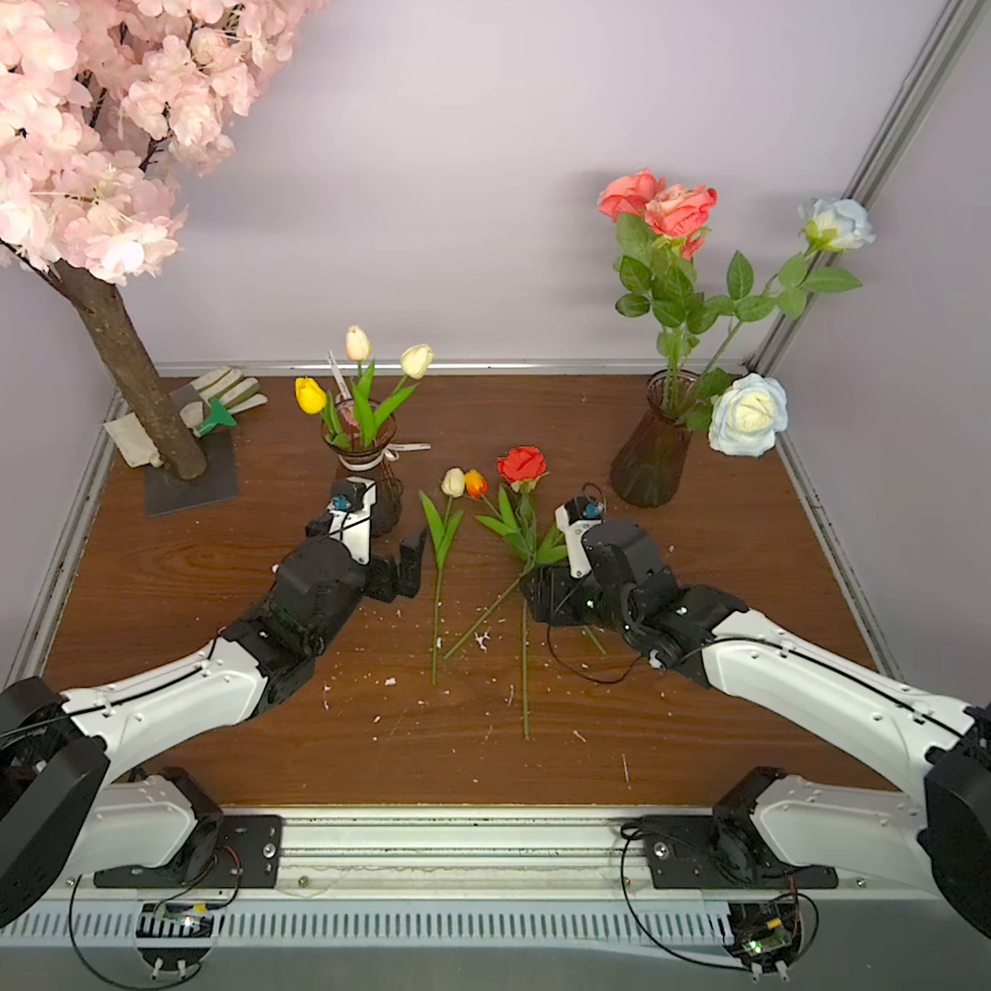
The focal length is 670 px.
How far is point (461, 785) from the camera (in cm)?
79.6
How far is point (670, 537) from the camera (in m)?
1.019
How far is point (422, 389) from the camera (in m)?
0.855
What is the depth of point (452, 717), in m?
0.848
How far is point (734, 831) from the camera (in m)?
0.656
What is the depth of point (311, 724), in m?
0.849
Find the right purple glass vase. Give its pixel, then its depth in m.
(647, 466), 0.978 m
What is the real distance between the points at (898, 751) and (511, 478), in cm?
62.4
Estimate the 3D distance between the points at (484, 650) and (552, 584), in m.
0.194
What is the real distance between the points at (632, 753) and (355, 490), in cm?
47.7
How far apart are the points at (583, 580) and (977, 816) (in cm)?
38.7
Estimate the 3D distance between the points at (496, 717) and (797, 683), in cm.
41.4
